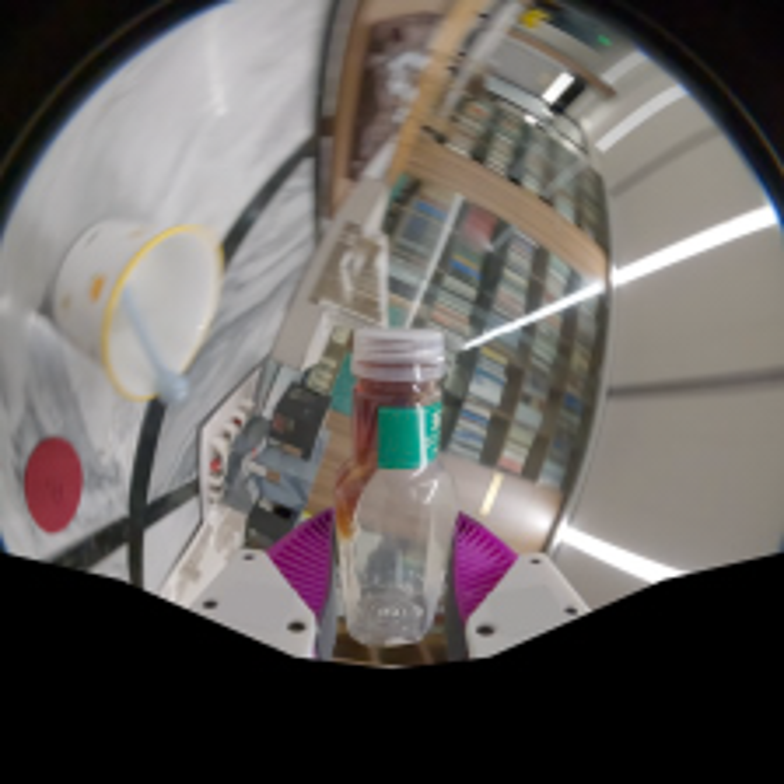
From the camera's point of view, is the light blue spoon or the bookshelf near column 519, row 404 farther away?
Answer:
The bookshelf.
